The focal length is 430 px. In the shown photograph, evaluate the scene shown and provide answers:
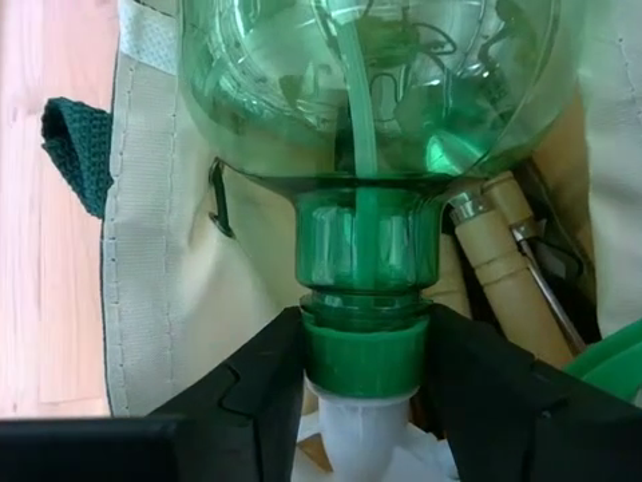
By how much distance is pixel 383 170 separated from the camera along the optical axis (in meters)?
0.080

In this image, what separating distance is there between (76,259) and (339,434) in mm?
211

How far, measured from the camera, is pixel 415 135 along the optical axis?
80mm

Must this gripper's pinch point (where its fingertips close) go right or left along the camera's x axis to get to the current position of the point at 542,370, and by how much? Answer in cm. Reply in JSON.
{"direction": "right", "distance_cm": 2.6}

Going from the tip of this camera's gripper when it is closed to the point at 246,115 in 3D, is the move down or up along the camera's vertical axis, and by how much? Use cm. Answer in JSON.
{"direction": "up", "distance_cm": 4.5}

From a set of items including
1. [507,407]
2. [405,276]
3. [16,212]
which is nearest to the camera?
[507,407]

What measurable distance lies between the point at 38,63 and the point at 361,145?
0.277 m

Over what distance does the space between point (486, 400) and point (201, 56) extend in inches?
3.30

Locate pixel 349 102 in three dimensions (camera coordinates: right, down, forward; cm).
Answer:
(0.5, -2.5, 7.9)

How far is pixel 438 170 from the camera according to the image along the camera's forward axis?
0.081m

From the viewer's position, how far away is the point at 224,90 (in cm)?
8.6

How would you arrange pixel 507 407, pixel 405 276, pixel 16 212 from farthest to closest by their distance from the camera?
pixel 16 212 → pixel 405 276 → pixel 507 407

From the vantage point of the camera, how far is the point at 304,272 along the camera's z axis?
0.091 meters

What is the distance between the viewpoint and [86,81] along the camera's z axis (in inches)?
10.07

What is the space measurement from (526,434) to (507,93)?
2.36 inches

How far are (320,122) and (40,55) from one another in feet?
0.888

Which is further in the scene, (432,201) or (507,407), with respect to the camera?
(432,201)

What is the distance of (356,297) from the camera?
0.087 m

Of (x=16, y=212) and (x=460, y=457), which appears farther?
(x=16, y=212)

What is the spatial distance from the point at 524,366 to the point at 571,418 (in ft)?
0.055

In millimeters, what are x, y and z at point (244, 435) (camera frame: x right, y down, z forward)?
(-10, 24, 54)

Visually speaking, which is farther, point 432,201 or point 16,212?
point 16,212

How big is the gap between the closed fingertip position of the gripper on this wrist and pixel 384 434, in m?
0.028

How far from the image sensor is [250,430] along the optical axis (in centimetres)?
5.6

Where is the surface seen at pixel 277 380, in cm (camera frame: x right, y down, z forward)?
(-0.7, 2.3, 7.2)

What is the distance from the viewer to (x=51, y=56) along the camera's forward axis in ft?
0.867

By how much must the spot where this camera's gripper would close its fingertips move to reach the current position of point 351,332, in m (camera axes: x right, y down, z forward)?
(-0.004, -0.002, -0.022)
